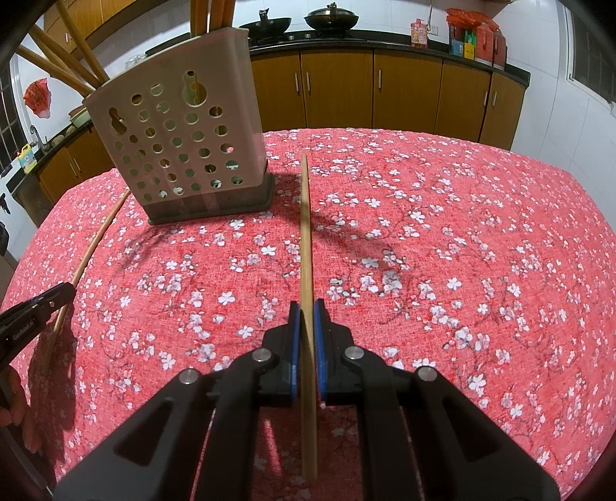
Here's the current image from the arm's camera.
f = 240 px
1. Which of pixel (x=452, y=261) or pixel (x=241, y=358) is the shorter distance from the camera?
pixel (x=241, y=358)
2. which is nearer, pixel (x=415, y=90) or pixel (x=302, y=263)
pixel (x=302, y=263)
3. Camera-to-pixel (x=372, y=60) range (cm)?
89.2cm
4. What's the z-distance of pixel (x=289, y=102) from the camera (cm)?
109.2cm
